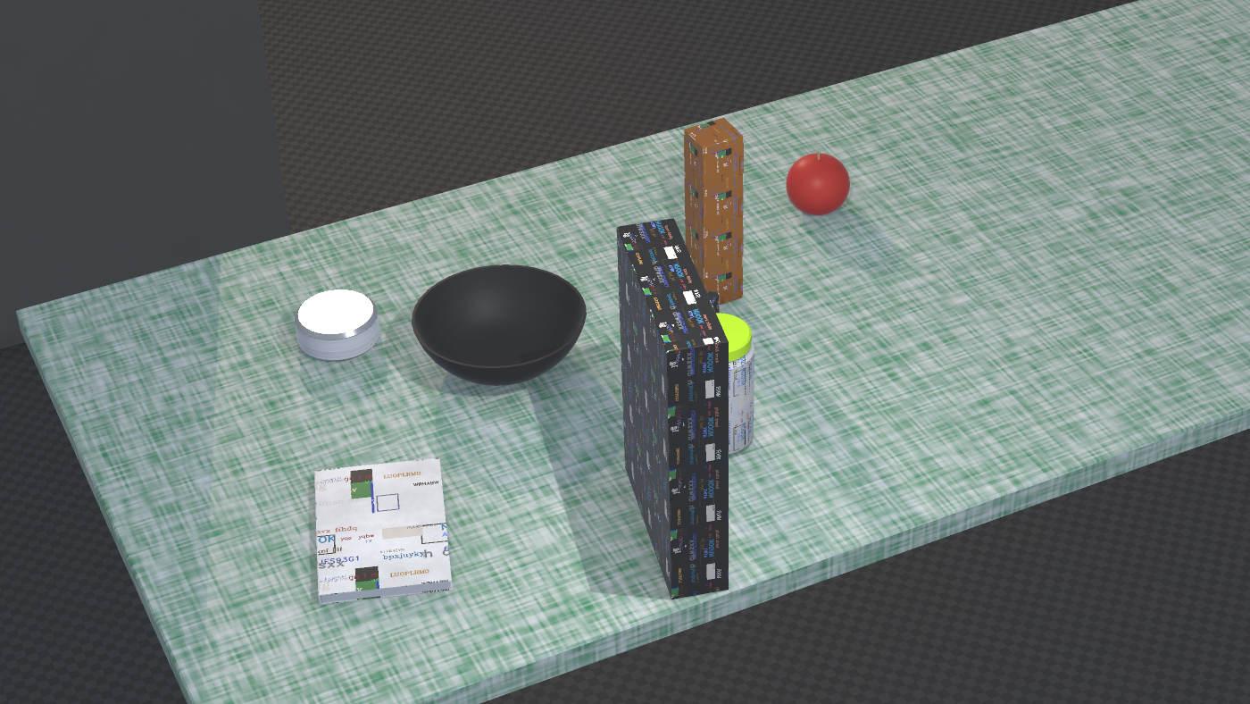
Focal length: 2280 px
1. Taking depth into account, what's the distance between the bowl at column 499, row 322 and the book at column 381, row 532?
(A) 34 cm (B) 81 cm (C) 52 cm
A
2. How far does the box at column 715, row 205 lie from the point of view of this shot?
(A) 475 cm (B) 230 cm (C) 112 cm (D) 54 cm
B
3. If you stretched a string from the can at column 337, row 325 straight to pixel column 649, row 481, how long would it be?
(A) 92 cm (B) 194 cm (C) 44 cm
C
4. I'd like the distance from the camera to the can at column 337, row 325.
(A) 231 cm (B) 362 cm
A
